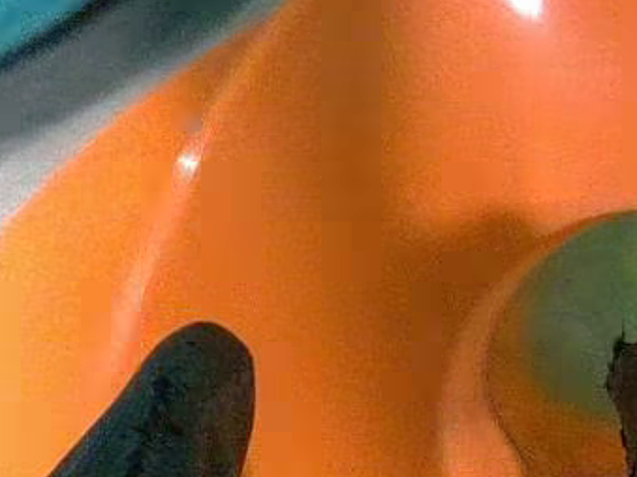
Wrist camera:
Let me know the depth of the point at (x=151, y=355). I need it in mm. Roughly 83 mm.
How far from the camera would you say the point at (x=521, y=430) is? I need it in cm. Looks like 13.7 cm.
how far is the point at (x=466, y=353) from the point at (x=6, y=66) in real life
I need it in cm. The distance is about 17.0 cm.
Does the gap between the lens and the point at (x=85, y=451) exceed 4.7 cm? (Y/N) Y
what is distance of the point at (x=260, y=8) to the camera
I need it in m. Estimated at 0.227 m.
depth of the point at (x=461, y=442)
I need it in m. I'd say 0.146 m.
